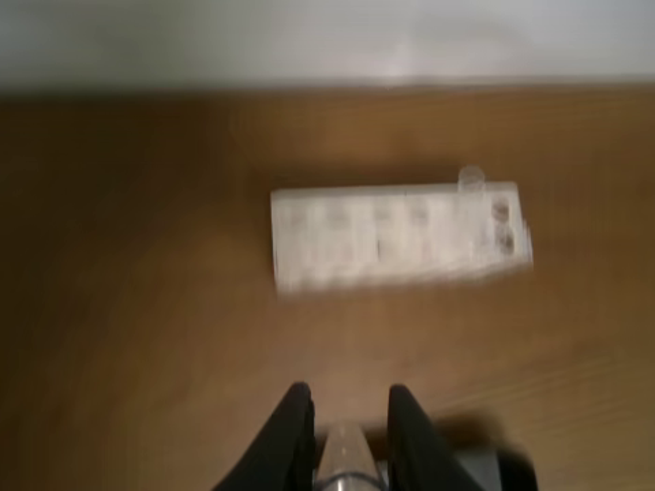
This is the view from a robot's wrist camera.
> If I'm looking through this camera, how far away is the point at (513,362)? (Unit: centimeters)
about 37.7cm
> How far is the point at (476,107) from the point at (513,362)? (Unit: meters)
about 0.246m
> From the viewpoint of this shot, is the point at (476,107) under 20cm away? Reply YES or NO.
NO
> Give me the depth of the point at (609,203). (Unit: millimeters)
about 423mm
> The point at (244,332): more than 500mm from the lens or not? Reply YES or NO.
NO
